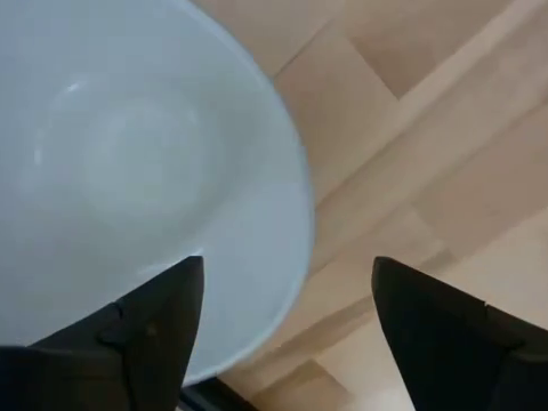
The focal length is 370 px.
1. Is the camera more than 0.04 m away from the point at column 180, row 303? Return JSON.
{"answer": true}
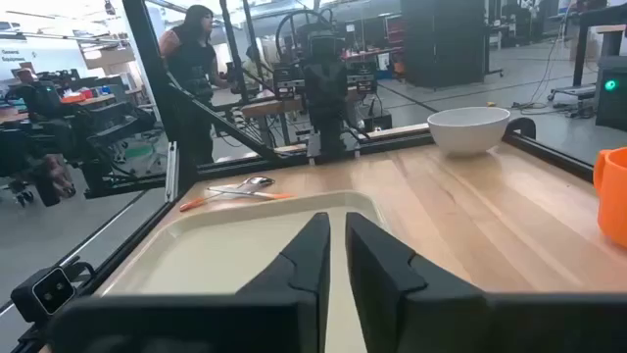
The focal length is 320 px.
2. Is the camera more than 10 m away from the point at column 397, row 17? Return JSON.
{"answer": false}
